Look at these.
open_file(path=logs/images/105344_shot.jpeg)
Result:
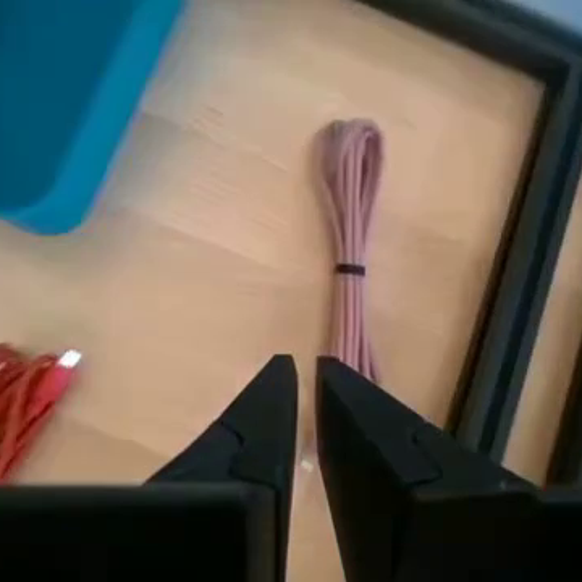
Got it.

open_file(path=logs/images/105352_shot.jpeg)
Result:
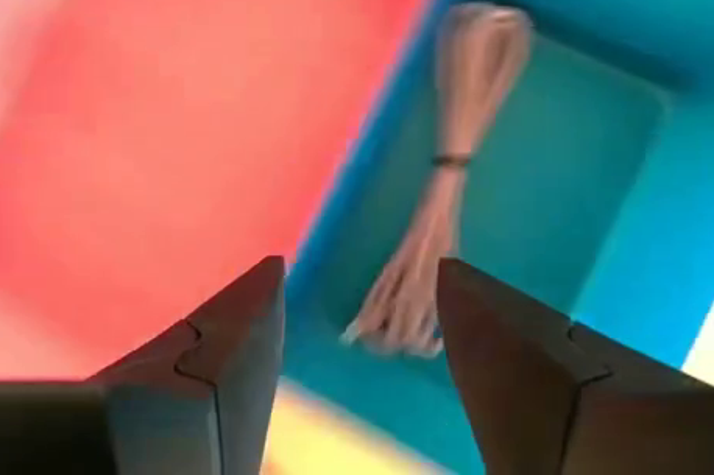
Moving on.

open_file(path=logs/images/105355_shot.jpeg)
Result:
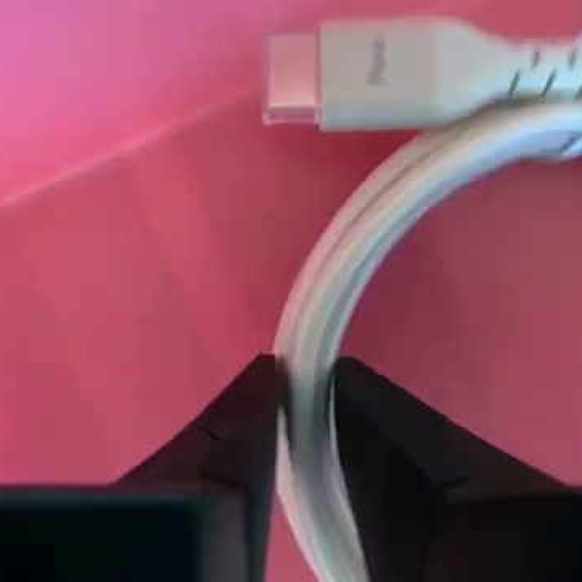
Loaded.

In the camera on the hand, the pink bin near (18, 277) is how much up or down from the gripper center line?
1.3 centimeters up

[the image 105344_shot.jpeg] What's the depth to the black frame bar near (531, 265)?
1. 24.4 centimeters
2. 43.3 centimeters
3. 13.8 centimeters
1.

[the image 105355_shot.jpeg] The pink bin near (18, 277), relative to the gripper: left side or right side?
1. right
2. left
2.

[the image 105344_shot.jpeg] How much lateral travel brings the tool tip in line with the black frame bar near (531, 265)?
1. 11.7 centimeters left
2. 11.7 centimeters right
2.

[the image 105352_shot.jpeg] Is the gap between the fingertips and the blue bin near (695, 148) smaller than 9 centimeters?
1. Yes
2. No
2.

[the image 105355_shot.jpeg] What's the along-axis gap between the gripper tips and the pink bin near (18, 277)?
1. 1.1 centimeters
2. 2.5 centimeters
2.

